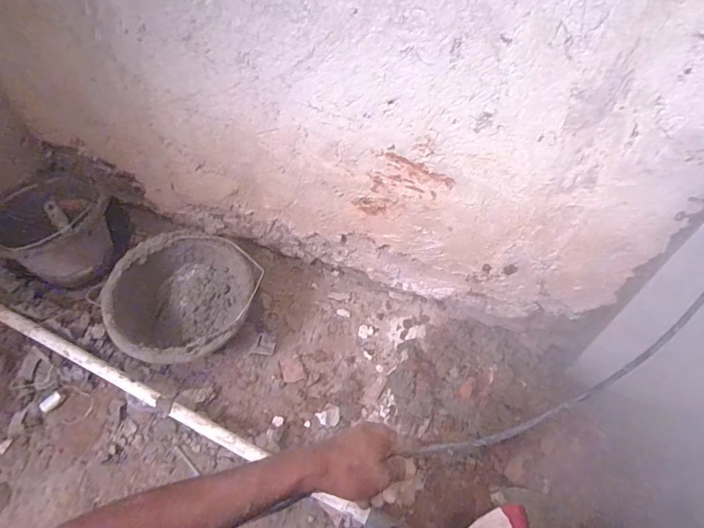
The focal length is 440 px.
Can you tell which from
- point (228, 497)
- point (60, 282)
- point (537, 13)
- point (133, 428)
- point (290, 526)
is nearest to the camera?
point (228, 497)

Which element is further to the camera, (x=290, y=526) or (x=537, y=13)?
(x=290, y=526)

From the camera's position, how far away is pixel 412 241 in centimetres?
81.9

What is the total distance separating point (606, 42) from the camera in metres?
0.481

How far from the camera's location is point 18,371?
0.830 meters

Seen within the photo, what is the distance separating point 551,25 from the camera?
1.607ft

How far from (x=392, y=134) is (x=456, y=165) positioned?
0.106 m

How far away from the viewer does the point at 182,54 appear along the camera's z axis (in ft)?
2.242

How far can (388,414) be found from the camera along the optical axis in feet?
2.748

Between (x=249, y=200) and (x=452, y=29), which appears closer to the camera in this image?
(x=452, y=29)

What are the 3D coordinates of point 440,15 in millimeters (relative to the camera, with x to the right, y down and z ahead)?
(104, -292, 522)

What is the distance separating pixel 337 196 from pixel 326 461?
495 mm

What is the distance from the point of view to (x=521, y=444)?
2.596 feet

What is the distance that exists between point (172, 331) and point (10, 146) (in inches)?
22.04

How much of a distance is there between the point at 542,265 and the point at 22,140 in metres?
1.096

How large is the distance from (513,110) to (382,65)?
18.1 centimetres

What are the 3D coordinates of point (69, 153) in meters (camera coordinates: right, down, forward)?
(-0.669, -0.263, 1.051)

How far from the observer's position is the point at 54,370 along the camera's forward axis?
0.832m

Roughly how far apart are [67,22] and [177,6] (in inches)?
9.29

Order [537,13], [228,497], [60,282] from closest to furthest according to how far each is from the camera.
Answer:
[228,497] < [537,13] < [60,282]

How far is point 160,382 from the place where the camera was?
853 millimetres

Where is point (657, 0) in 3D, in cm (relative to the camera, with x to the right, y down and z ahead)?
(30.3, -26.1, 44.0)
